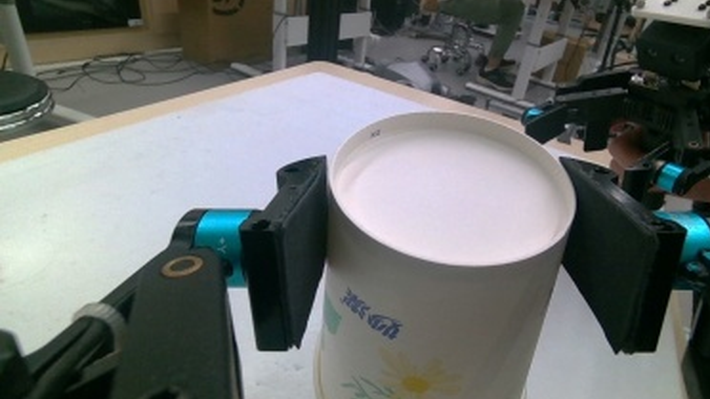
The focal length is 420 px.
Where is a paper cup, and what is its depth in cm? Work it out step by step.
Position in the image: (453, 203)
Opposite edges: (328, 258), (557, 274)
Size in pixels = √((557 − 328)² + (274 − 258)²) = 230 px
Actual size ≈ 5.0 cm
Depth = focal length × actual size / size in pixels = 420 × 5.0 / 230 = 9.1 cm
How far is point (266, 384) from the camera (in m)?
0.206
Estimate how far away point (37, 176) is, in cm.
31.7
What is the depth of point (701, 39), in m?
0.245
